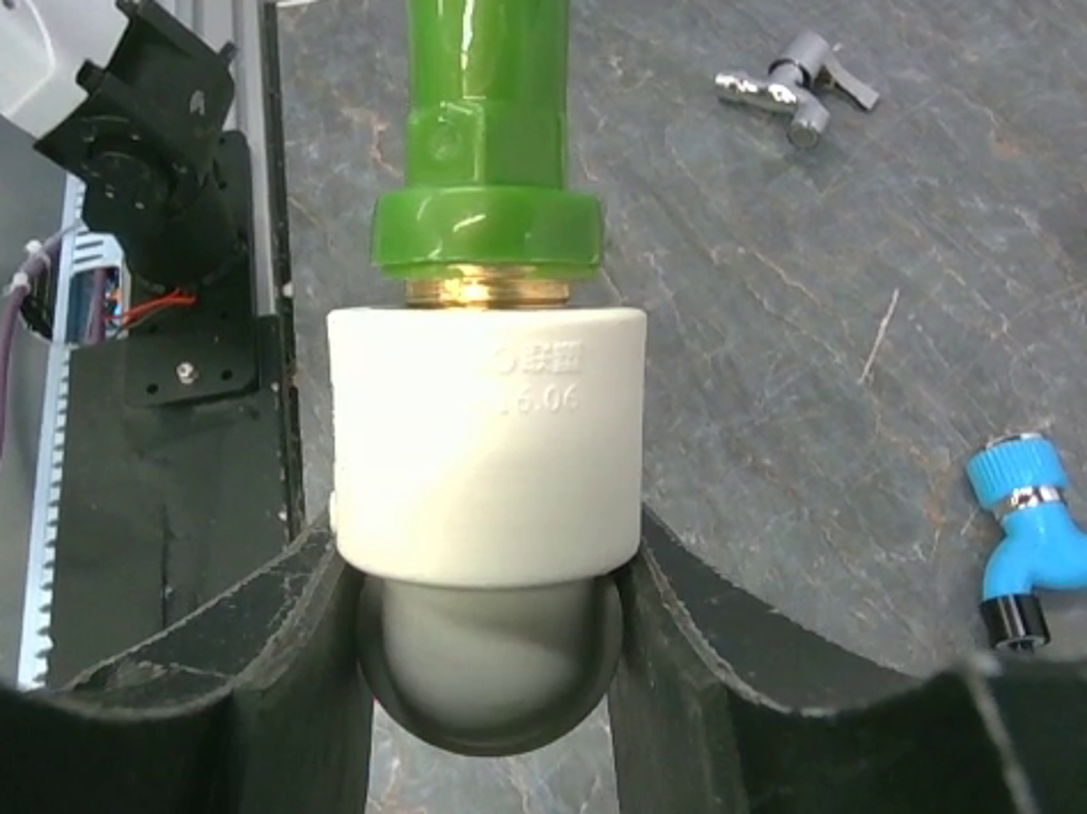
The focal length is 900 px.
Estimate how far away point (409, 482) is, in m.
0.100
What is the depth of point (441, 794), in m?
0.372
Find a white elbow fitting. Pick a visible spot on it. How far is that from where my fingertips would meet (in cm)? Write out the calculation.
Where the fingertips would meet: pixel (493, 505), depth ≈ 14.9 cm
White elbow fitting: pixel (487, 498), depth ≈ 9.9 cm
Forward = object depth − fingertip depth = 9.9 − 14.9 = -5.0 cm
Right of the fingertips ≈ 0.0 cm
Down from the fingertips ≈ -0.8 cm
Distance = √(forward² + right² + down²) = √((-5.0)² + 0.0² + (-0.8)²) = 5.1 cm
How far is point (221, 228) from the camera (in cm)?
48.8
